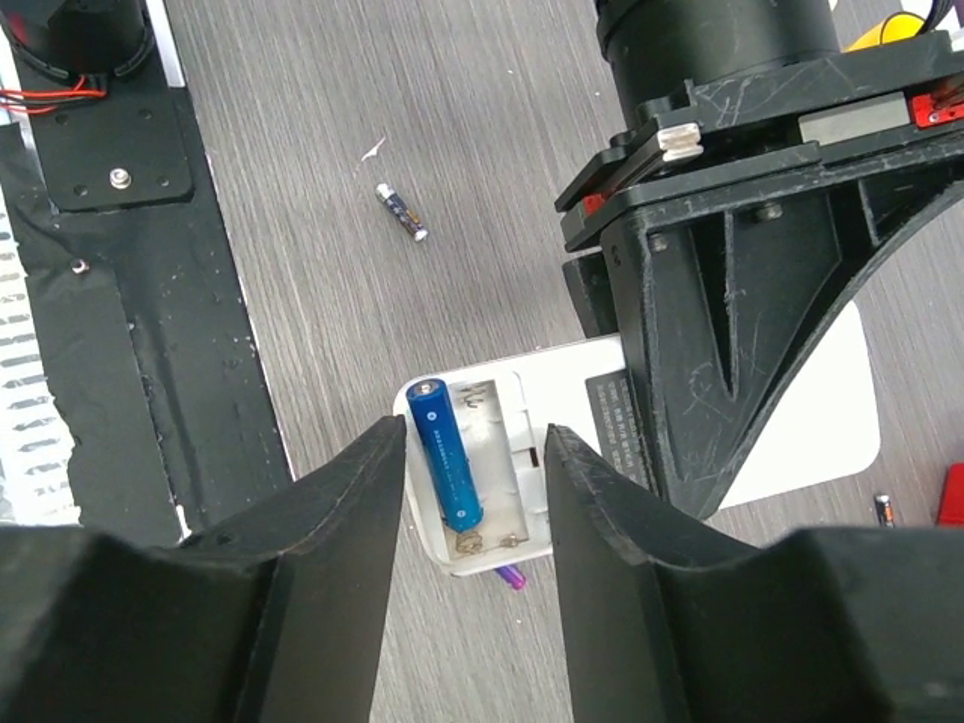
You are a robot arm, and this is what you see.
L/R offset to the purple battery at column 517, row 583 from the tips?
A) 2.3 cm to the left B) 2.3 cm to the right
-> B
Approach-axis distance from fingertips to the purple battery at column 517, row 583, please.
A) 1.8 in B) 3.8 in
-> A
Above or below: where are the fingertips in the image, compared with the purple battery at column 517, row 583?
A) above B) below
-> A
